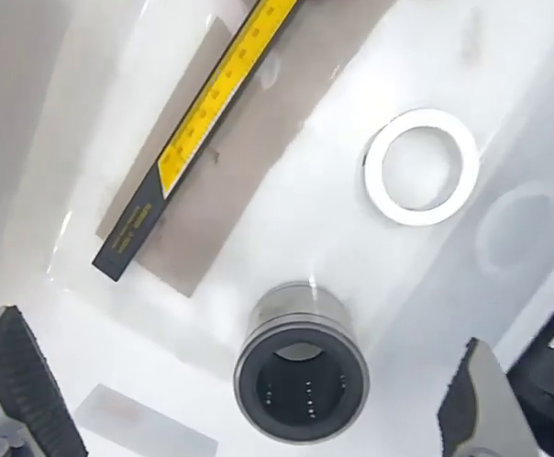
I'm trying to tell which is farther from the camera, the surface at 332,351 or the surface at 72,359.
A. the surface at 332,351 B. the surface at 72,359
B. the surface at 72,359

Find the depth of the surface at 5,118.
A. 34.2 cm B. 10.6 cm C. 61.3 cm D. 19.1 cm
D. 19.1 cm

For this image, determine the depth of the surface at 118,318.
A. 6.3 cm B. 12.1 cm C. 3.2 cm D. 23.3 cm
D. 23.3 cm

